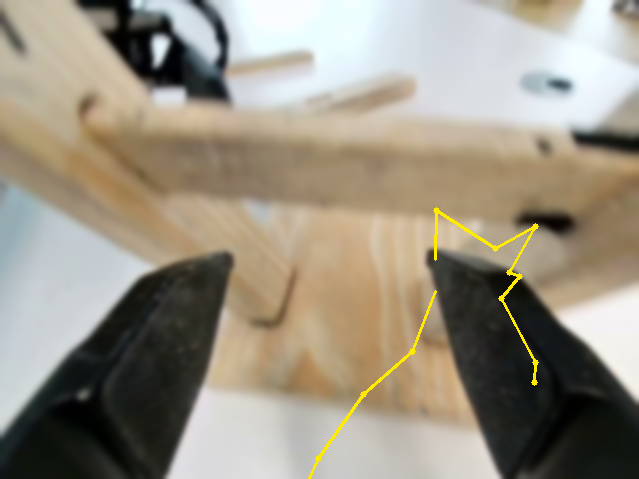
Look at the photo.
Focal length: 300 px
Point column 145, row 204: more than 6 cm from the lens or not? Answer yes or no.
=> Yes.
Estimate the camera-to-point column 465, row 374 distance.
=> 7.6 cm.
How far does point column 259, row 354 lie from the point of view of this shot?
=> 17.7 cm.
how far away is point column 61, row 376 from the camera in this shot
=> 5.2 cm.
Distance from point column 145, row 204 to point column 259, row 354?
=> 11.5 cm.
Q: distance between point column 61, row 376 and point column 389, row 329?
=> 15.2 cm.
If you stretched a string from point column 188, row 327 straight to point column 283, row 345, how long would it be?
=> 11.3 cm.
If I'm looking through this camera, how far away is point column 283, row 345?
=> 17.9 cm.
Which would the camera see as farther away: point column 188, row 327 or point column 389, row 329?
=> Point column 389, row 329.
